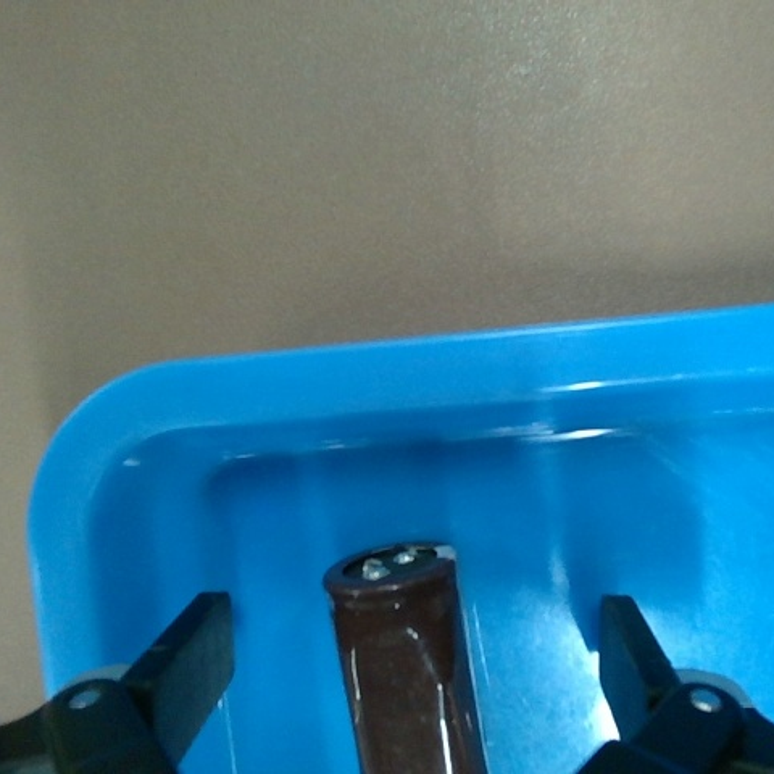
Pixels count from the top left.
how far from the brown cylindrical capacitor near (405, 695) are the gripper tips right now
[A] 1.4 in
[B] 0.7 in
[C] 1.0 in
A
